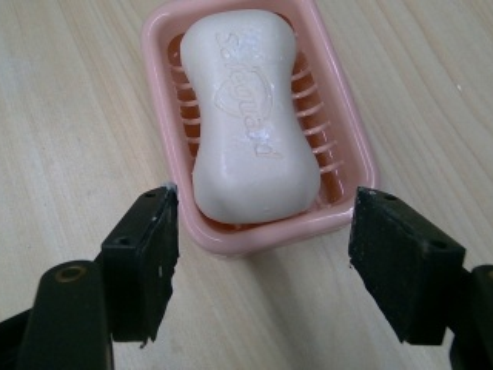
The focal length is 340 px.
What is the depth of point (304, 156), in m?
0.129
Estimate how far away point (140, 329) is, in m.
0.071
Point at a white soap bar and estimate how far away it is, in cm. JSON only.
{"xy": [256, 181], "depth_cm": 12.6}
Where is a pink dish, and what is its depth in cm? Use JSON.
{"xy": [324, 105], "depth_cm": 15.7}
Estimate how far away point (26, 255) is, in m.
0.166
